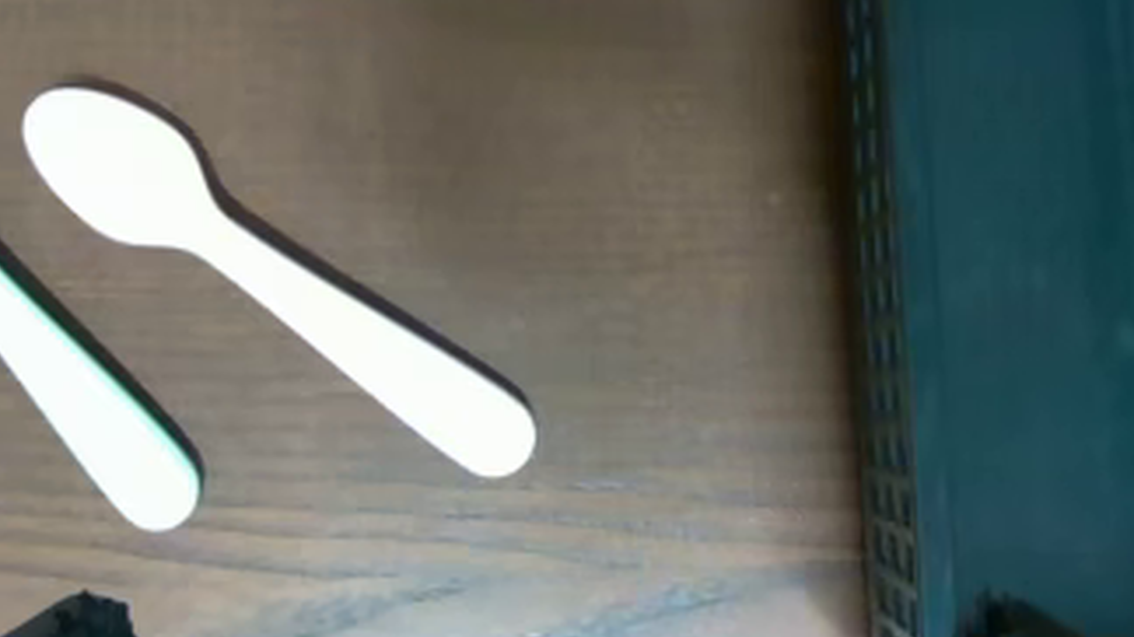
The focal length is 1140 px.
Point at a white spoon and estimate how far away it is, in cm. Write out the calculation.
Position in the image: (117, 155)
Endpoints: (28, 109), (534, 434)
Size in pixels = sqrt((534 - 28)**2 + (434 - 109)**2) = 601 px
Physical size ~ 16.4 cm
Depth = focal length * physical size / size in pixels = 1140 * 16.4 / 601 = 31.1 cm
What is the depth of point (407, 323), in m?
0.307
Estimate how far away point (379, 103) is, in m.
0.314
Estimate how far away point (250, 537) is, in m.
0.302
